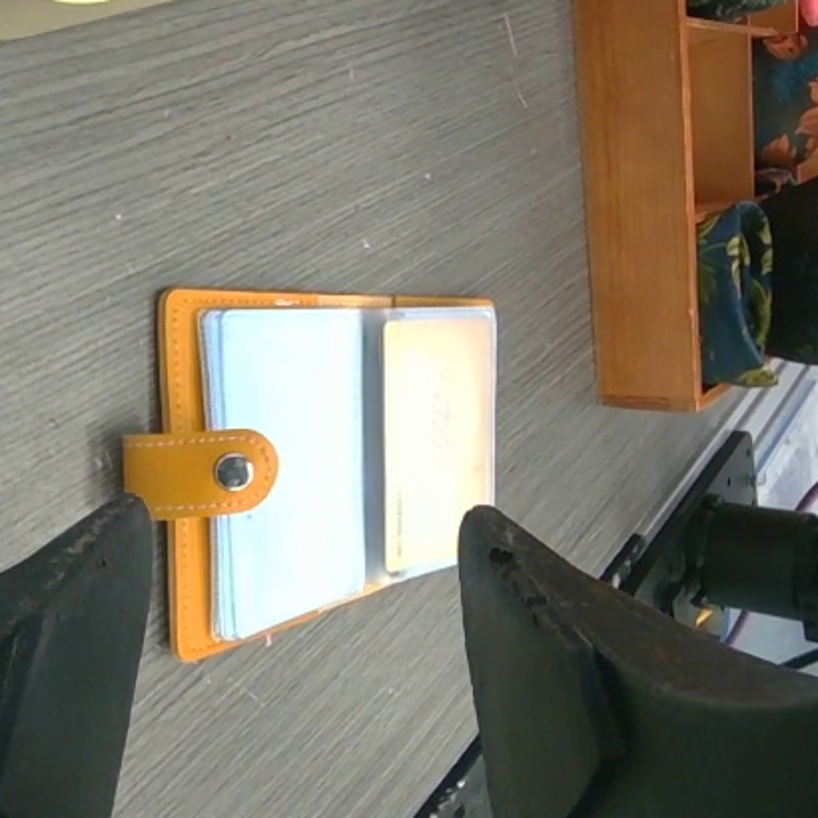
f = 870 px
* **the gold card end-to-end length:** 0.088 m
